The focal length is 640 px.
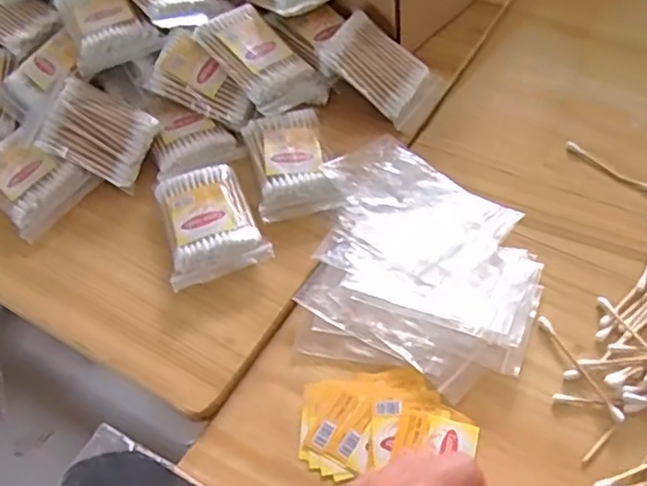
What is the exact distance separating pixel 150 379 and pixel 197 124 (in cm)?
19.5

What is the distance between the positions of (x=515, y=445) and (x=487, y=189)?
0.174 meters

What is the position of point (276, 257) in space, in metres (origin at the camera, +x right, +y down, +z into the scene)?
(-0.030, 0.009, 0.410)

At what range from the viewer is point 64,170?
0.464 metres

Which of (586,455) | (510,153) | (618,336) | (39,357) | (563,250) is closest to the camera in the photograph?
(586,455)

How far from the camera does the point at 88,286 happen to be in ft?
1.353

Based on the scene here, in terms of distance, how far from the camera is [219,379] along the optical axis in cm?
37.7

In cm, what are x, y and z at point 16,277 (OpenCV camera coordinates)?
(-20.3, 2.3, 43.2)

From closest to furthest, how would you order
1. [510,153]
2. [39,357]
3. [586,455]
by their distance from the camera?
[586,455] < [510,153] < [39,357]

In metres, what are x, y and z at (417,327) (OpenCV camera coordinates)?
(0.056, 0.050, 0.375)

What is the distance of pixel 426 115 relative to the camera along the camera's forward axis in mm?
482

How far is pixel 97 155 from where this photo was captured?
46.4 cm

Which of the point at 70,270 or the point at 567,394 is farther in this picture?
the point at 70,270

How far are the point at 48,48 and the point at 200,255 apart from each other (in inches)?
9.22

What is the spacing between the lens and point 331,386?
366 mm

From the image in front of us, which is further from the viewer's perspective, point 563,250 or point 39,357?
point 39,357

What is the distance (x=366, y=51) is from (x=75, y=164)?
0.227m

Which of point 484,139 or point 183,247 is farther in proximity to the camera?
point 484,139

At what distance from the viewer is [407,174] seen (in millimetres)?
445

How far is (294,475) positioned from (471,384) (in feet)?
0.356

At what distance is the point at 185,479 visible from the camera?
347 mm

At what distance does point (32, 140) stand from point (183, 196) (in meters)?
0.131

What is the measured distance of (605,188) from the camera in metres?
0.428
